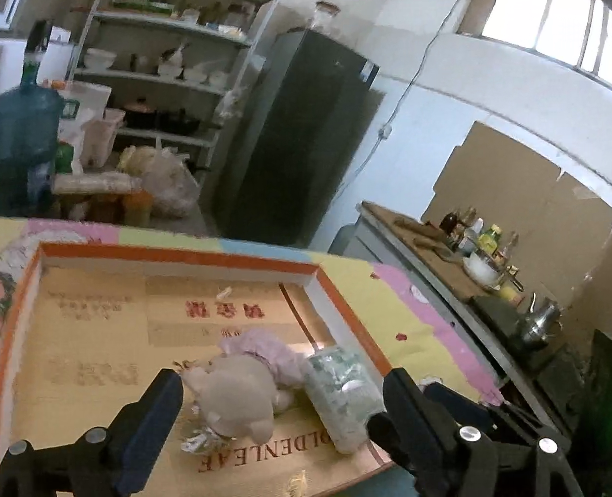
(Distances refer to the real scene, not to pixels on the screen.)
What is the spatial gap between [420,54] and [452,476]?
223.0 centimetres

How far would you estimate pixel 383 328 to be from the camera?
0.36 m

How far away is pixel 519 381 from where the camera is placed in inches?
23.98

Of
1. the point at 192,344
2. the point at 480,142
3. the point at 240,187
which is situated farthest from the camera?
the point at 240,187

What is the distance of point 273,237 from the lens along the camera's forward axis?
2.22 metres

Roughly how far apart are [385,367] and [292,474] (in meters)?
0.13

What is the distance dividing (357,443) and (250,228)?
1952 millimetres

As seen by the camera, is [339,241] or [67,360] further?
[339,241]

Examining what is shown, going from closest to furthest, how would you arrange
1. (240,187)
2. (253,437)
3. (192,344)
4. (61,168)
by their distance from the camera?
(253,437)
(192,344)
(61,168)
(240,187)

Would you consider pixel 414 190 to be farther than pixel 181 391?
Yes

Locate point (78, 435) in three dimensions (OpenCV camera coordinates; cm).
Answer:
(-13.3, 10.4, 11.3)

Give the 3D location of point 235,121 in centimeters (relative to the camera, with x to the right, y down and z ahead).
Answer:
(-46.6, -89.9, 193.8)

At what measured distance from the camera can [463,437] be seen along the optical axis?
6.6 centimetres

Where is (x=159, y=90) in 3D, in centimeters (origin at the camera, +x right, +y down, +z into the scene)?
(-91.5, -106.3, 161.1)

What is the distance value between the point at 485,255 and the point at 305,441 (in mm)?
1068

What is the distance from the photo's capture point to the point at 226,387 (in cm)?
15.5

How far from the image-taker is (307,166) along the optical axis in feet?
6.50

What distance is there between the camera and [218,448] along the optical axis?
153mm

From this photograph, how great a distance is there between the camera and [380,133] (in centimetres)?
189.0

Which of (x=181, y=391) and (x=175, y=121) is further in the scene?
(x=175, y=121)

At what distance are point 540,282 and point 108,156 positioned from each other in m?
1.99

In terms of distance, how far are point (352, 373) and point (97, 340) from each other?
0.20 m

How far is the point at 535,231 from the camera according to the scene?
1.06 metres
